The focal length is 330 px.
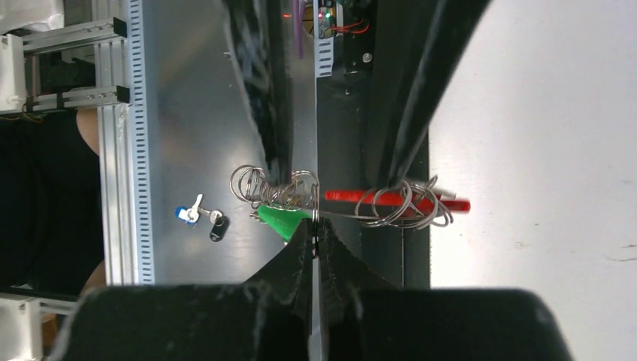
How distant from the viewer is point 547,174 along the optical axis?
1.356 feet

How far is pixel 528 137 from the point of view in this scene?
0.418 meters

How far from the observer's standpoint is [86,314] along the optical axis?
0.031m

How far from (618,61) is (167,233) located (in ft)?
2.369

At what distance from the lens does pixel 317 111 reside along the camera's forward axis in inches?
19.69

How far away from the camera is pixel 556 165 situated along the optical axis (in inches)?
16.14

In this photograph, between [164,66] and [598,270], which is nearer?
[598,270]

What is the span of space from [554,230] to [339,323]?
47.7 cm

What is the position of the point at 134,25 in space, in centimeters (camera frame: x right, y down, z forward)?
(-34.5, -29.4, 60.0)

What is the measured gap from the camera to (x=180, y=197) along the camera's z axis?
0.592 meters

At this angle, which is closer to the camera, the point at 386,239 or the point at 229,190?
the point at 386,239

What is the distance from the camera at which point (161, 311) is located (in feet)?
0.103

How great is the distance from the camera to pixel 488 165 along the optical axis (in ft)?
1.424

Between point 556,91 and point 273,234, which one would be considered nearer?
point 556,91

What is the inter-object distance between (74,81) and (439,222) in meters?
0.740

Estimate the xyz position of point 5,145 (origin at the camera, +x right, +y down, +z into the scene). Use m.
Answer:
(-0.722, -0.087, 0.740)

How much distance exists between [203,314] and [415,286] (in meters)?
0.485
